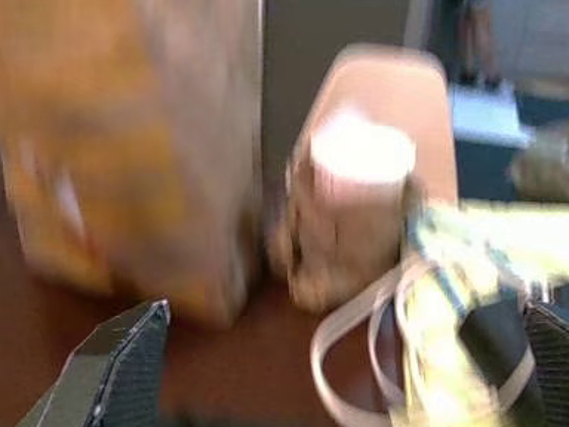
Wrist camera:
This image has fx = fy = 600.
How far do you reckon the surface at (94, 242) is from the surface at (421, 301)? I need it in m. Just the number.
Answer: 0.24
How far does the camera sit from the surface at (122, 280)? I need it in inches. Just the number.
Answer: 17
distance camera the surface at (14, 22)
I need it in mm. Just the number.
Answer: 337
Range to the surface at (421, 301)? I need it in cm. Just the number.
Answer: 43
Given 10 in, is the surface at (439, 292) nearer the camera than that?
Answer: no
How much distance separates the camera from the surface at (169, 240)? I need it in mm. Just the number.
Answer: 408
